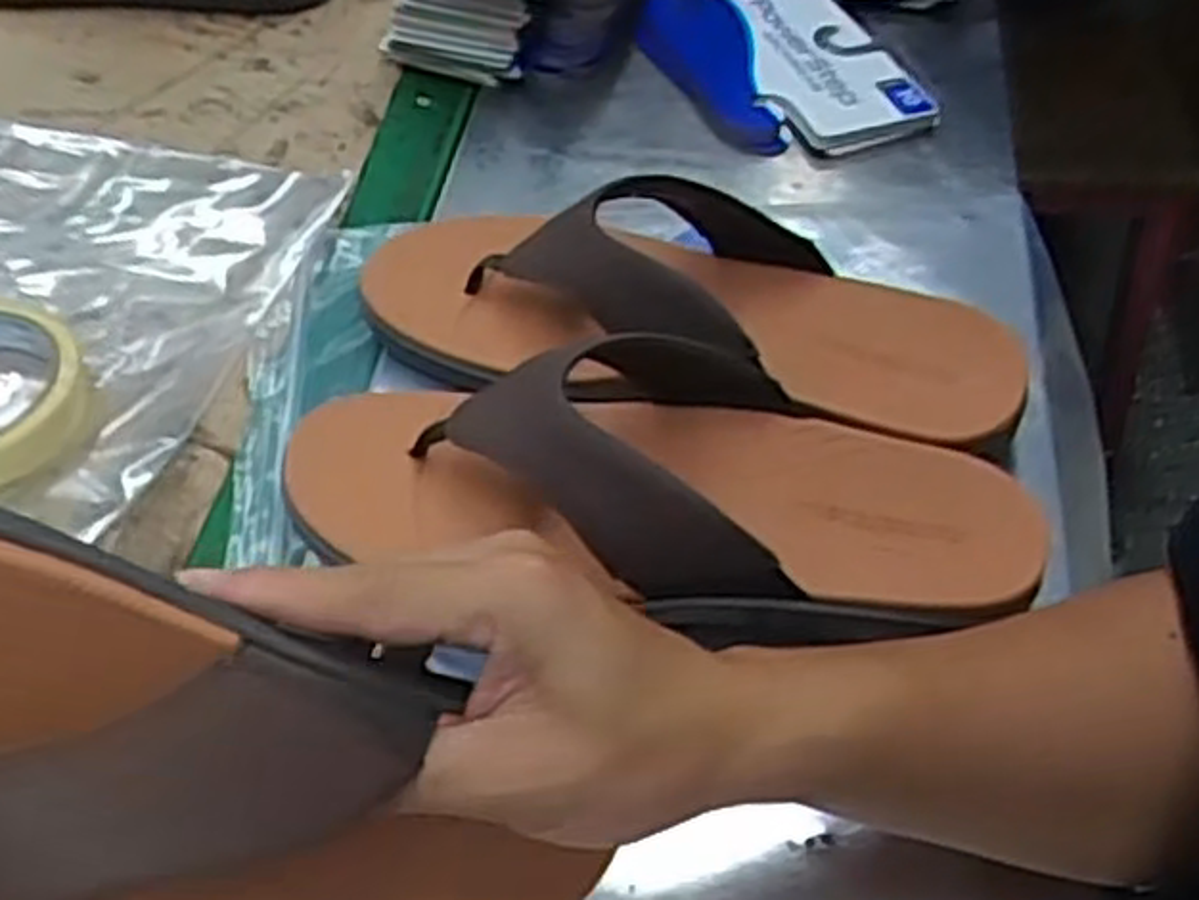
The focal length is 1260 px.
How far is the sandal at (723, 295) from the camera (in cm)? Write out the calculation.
Endpoints: (368, 259), (1026, 347)
True span ≈ 28.4 cm
Apparent span = √((1026 - 368)² + (347 - 259)²) = 664 px
Distance = focal length × true span / apparent span = 1260 × 28.4 / 664 = 53.9 cm
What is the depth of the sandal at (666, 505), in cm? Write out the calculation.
Endpoints: (314, 409), (1041, 578)
True span ≈ 28.2 cm
Apparent span = √((1041 - 314)² + (578 - 409)²) = 746 px
Distance = focal length × true span / apparent span = 1260 × 28.2 / 746 = 47.6 cm
